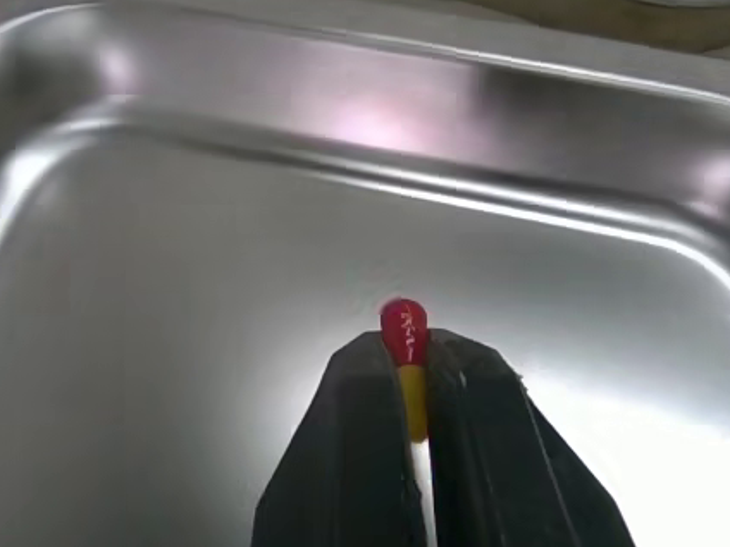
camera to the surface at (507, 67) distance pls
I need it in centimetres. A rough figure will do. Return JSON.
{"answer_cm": 14}
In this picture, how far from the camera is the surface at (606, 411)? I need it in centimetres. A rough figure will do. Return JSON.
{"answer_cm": 13}
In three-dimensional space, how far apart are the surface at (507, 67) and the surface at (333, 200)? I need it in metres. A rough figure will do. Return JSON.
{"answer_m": 0.05}
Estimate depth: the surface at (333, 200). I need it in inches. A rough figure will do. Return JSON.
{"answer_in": 6}
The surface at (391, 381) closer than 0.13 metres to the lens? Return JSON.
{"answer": true}
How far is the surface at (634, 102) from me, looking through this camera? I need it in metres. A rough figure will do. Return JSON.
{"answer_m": 0.14}
